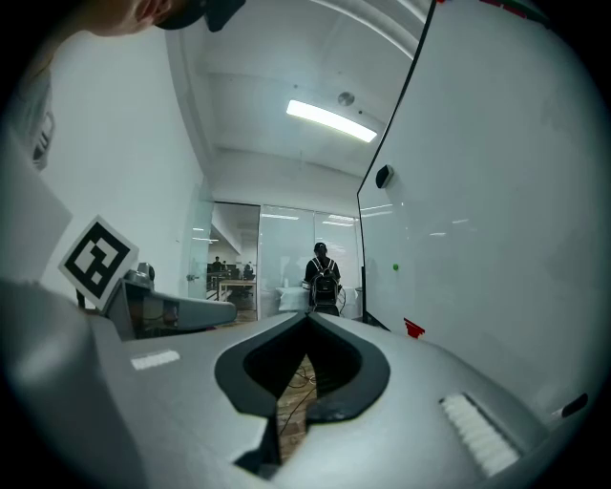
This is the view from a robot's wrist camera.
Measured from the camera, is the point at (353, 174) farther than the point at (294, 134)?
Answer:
Yes.
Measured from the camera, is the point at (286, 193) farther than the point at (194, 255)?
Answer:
Yes.
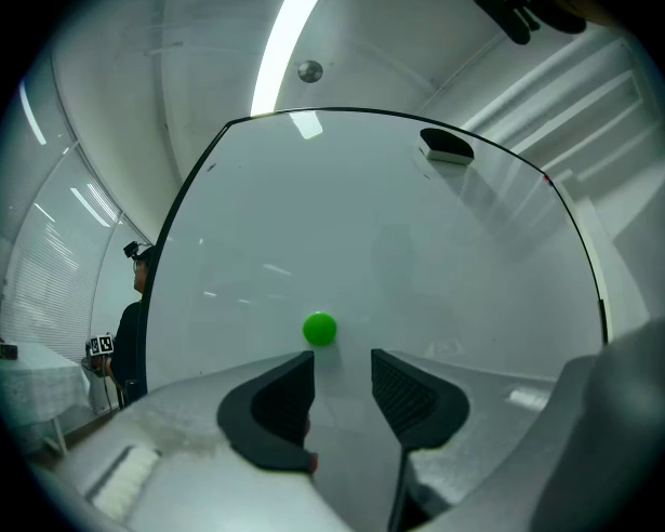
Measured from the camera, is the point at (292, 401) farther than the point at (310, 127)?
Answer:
No.
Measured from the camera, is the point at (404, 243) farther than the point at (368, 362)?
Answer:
Yes.
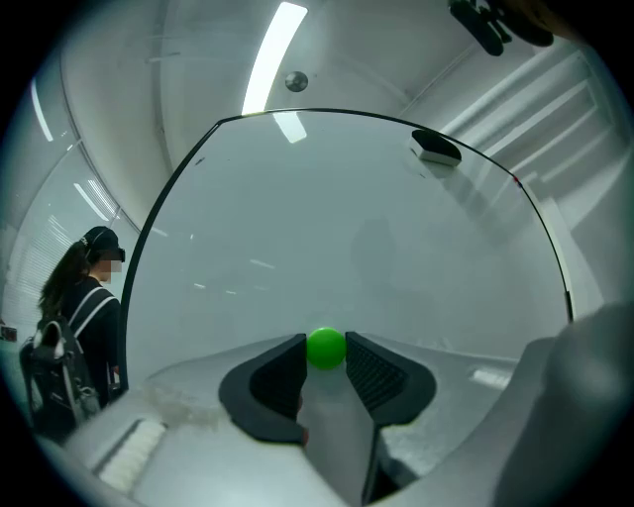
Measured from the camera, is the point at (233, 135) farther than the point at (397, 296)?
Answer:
Yes.
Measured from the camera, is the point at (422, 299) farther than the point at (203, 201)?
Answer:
No.
